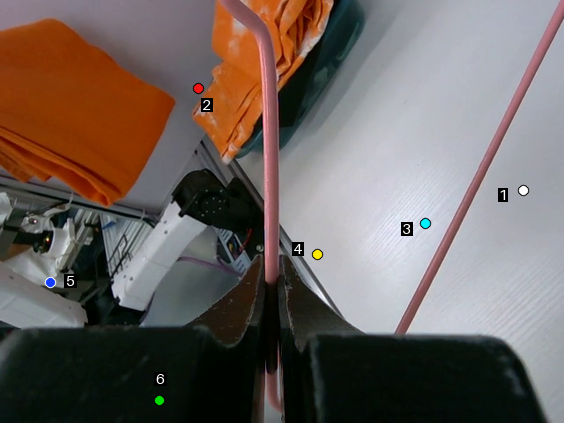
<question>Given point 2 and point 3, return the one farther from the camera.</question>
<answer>Point 2.</answer>
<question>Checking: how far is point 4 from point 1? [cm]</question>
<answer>Approximately 27.8 centimetres.</answer>
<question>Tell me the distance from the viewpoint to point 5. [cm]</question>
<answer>Approximately 145.5 centimetres.</answer>
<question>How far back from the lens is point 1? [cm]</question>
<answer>Approximately 35.8 centimetres.</answer>
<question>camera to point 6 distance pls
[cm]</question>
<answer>Approximately 2.9 centimetres.</answer>
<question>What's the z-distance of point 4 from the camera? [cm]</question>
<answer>Approximately 53.2 centimetres.</answer>
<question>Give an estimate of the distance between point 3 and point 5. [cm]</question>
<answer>Approximately 157.8 centimetres.</answer>
